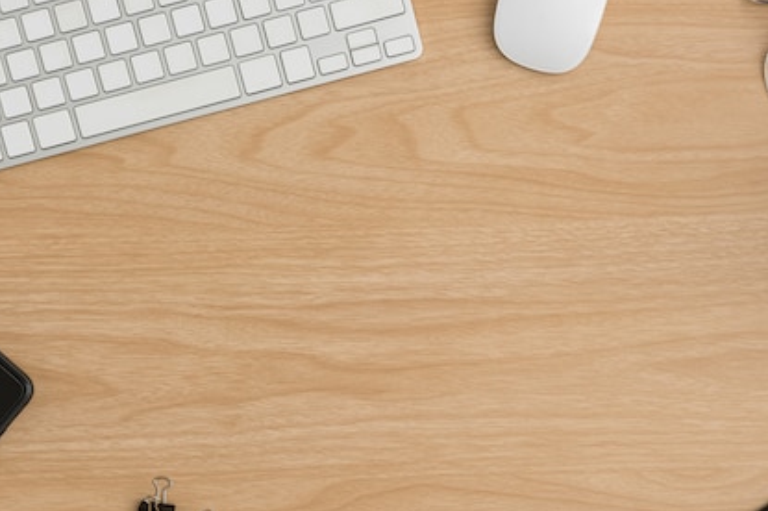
Query: how long the keyboard key at (x=158, y=102) is, in centimetres?
Result: Approx. 8.8 cm
